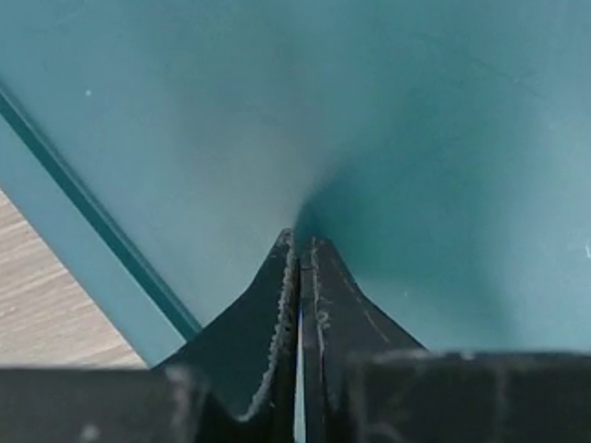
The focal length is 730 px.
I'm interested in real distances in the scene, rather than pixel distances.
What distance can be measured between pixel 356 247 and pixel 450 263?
0.019 meters

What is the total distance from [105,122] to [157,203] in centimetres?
2.0

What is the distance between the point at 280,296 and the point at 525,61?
6.4 centimetres

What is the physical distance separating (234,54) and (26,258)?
0.901 ft

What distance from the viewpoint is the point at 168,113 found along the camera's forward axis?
146 millimetres

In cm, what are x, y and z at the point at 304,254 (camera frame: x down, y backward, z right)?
(0.6, -13.7, 0.2)

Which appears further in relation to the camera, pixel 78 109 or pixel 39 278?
pixel 39 278

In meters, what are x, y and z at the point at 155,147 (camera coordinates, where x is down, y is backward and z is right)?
(-0.015, -0.149, -0.029)

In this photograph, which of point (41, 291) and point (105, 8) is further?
point (41, 291)

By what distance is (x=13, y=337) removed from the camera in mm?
397

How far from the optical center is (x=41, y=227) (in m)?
0.159

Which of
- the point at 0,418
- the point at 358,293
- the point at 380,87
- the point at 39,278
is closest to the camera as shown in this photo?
the point at 0,418

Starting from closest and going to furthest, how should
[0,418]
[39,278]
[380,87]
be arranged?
[0,418], [380,87], [39,278]

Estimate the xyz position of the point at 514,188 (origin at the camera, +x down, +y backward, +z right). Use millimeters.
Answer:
(-6, -138, 42)

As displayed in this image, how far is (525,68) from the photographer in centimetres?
13.1

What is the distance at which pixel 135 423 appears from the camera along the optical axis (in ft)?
0.109

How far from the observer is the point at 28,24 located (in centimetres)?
14.4

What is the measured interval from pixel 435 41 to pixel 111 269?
84 mm

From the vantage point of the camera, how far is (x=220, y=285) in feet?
0.521

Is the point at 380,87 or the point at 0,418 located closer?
the point at 0,418

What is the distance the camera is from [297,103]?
0.141 metres

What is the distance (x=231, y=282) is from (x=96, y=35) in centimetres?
5.8

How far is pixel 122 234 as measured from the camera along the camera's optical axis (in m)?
0.158
